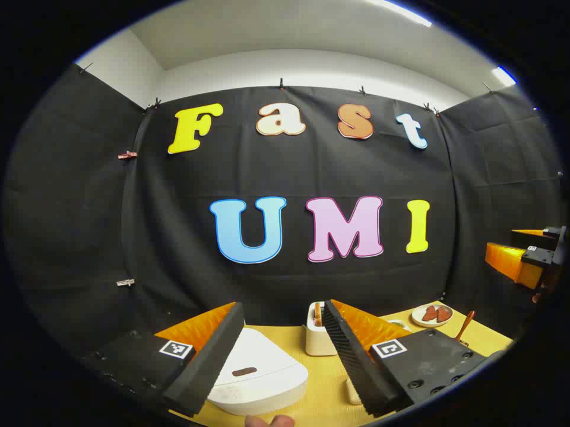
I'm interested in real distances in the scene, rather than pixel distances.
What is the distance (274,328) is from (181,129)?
121.1 cm

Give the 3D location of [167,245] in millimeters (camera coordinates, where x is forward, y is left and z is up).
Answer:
(759, 555, -172)

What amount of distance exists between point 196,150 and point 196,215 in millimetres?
364

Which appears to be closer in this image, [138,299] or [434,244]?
[138,299]

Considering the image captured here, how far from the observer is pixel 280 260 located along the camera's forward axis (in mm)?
777

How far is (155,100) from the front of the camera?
0.820m

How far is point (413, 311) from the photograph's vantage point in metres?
0.603

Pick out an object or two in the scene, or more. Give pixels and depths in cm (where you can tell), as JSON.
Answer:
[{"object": "yellow table", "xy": [324, 392]}, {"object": "white toaster", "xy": [319, 337], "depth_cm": 45.0}, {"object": "white rice cooker", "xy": [256, 373]}]

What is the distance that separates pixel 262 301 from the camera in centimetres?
75.5

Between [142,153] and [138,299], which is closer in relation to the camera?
[138,299]

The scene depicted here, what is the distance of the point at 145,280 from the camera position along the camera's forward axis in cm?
72.1

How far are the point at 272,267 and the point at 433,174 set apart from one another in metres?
1.017

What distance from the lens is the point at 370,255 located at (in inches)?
30.65

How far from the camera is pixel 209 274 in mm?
758

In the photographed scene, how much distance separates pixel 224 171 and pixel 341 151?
550 mm

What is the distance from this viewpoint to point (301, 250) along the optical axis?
78.3 cm

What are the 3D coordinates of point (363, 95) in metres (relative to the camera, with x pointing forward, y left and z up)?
(0.838, -0.466, 0.785)
